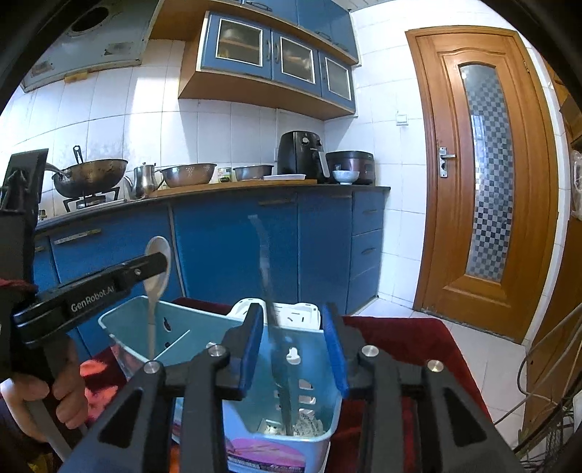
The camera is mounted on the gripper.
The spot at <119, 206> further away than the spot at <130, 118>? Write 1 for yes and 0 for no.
0
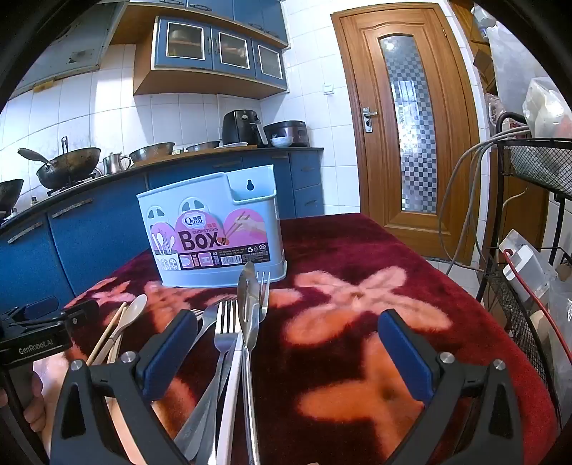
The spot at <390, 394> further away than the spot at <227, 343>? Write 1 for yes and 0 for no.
0
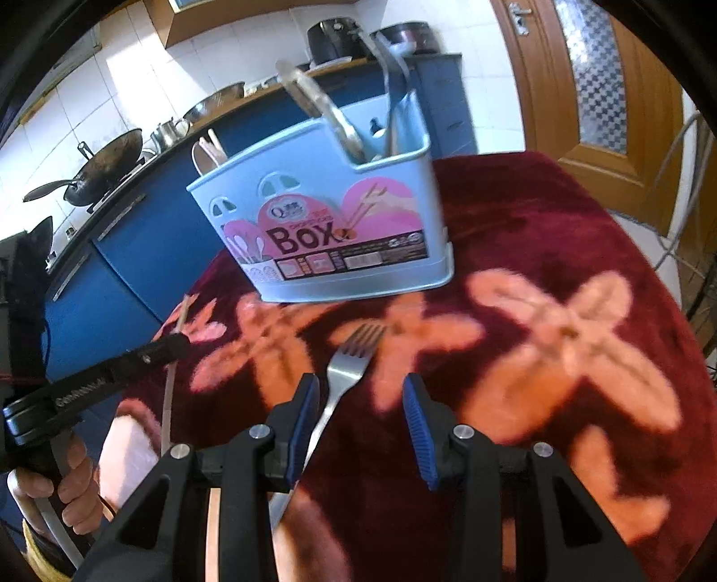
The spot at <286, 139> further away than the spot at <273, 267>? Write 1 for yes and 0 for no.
0
